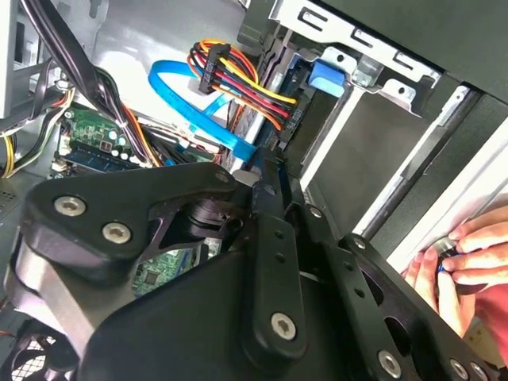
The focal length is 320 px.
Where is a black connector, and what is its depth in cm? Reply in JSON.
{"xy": [219, 51], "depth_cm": 15.3}
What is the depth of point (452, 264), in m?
0.38
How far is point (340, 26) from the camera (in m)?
0.13
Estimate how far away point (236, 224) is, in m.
0.12
